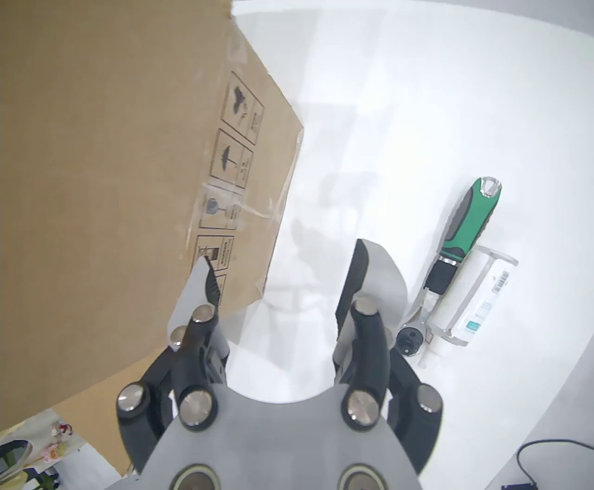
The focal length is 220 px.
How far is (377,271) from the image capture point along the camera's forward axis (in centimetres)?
9.5

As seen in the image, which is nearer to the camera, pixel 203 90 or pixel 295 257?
pixel 203 90

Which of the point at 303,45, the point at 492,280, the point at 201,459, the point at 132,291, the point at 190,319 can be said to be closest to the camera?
the point at 201,459

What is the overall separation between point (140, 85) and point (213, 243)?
0.117 metres

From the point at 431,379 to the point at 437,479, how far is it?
0.140m

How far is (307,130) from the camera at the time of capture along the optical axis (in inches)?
11.13

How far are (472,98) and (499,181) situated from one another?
0.092 meters

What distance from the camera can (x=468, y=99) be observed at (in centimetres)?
21.9

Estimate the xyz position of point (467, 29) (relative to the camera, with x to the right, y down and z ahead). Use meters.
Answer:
(0.190, -0.232, 0.211)

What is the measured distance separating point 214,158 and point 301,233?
0.526ft

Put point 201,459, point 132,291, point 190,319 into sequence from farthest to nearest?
point 132,291, point 190,319, point 201,459

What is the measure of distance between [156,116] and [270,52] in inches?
10.61

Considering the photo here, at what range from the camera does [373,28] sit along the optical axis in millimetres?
245

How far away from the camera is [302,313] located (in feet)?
1.003

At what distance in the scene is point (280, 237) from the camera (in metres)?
0.308

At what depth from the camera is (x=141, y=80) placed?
0.100 metres

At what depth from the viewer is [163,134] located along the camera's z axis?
120mm

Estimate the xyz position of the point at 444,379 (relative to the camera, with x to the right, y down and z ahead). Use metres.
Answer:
(0.179, 0.158, 0.250)

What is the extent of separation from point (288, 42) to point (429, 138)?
224mm

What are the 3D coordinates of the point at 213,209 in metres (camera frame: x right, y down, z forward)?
(-0.062, -0.027, 0.178)

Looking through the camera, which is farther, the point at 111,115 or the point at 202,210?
the point at 202,210

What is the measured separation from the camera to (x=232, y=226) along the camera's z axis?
208 millimetres

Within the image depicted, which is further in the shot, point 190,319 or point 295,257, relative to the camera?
point 295,257
